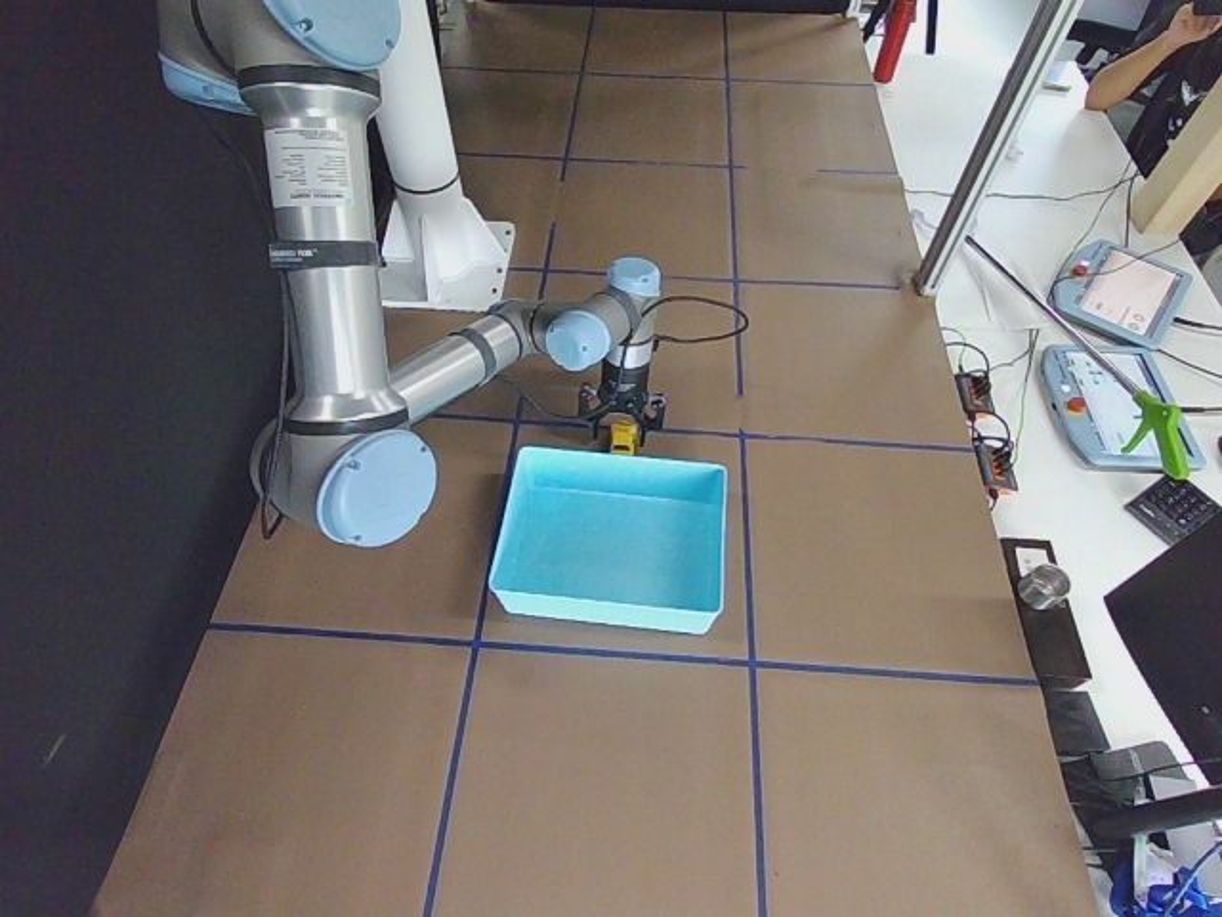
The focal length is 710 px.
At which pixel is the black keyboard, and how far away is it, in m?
(1167, 507), 1.262 m
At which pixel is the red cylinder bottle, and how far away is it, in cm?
(898, 29), 201.9 cm
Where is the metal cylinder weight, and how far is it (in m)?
(1047, 585), 1.095 m
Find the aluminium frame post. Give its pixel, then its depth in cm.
(1045, 33), 102.1 cm
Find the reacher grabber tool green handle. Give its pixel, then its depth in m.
(1150, 407), 1.251 m
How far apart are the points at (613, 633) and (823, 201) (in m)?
1.14
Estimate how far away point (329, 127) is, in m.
0.59
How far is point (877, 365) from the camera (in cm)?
133.2
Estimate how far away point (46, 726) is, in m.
0.87
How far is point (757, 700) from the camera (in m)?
0.98
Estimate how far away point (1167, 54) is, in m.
1.85
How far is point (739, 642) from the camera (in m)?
1.03
